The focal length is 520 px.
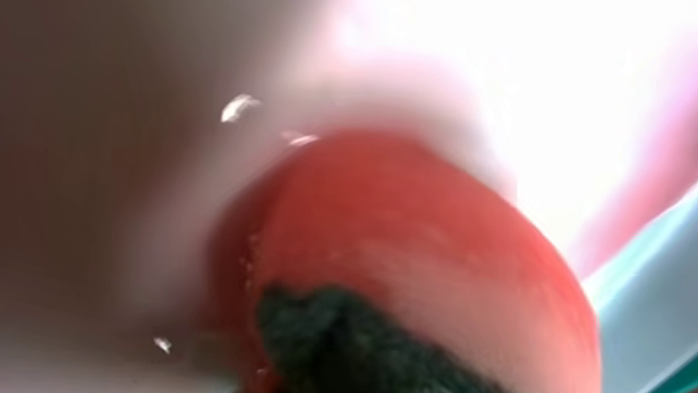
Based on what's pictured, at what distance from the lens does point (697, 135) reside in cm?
10.3

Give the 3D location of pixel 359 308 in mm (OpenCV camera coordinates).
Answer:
(1, 18, 80)

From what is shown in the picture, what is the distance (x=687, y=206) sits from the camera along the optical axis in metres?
0.119

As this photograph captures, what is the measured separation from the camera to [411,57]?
0.226ft

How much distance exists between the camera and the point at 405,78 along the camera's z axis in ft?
0.231

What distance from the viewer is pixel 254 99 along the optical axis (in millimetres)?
72

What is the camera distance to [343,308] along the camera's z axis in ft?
0.262

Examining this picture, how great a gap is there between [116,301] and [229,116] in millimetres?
39

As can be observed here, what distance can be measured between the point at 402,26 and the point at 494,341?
0.053m

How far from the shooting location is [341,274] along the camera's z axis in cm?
8.0

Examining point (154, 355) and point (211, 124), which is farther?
point (154, 355)

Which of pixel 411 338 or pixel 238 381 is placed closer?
pixel 411 338

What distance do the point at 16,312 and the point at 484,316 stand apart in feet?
0.252

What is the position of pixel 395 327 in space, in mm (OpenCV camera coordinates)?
(7, 20, 80)

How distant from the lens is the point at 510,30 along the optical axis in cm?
7.2

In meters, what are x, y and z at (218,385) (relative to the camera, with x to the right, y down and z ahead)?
(-0.027, 0.039, 0.103)

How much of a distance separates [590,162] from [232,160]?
65 millimetres

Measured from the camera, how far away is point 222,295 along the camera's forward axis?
0.091 meters

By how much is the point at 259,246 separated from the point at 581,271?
8.0 centimetres

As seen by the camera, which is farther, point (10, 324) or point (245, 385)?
point (245, 385)
